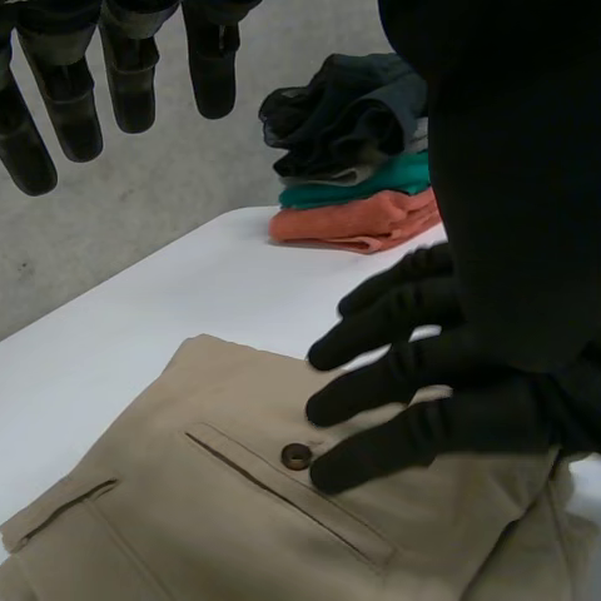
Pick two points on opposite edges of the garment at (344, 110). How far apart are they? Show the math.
Real size ≈ 10.7 cm
Opposite edges: (329, 57), (357, 156)
Size in pixels = sqrt((357 - 329)^2 + (156 - 57)^2) = 103 px
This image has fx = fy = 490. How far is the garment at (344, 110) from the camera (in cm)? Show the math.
Distance = focal length * real size / size in pixels = 490 * 10.7 / 103 = 50.9 cm
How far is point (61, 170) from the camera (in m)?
0.707
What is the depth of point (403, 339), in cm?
20.2
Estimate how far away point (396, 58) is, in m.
0.546
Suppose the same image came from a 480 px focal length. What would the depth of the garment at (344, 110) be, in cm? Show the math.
Distance = focal length * real size / size in pixels = 480 * 10.7 / 103 = 49.9 cm
